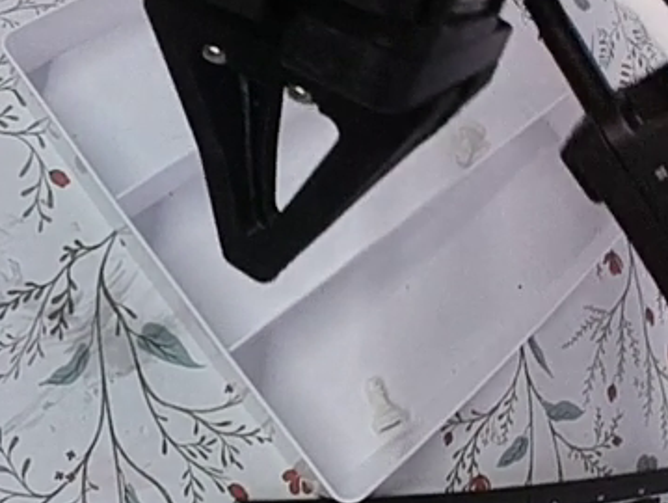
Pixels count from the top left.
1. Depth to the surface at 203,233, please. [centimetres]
about 29.2 centimetres
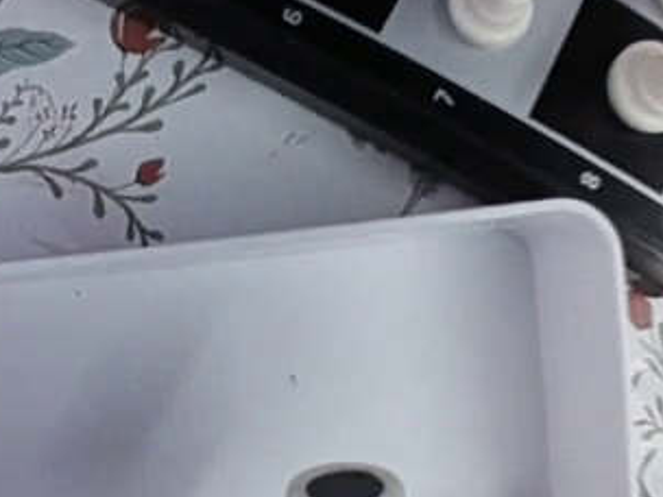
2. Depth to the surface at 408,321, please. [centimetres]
about 14.5 centimetres
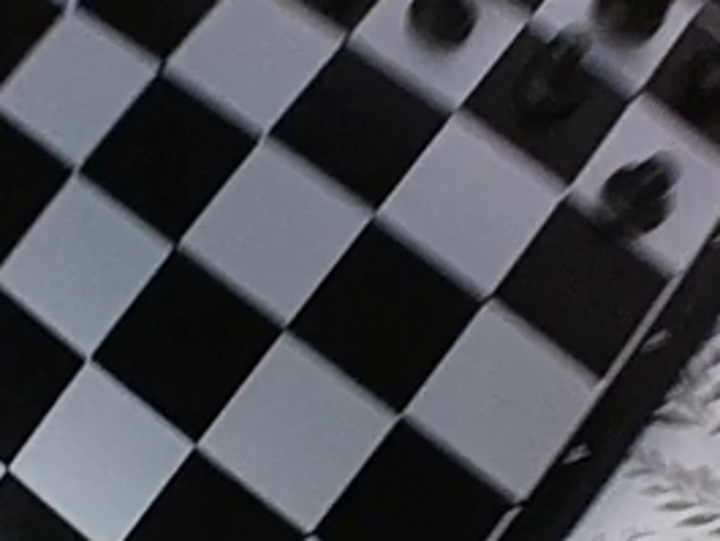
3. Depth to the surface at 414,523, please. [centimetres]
about 19.3 centimetres
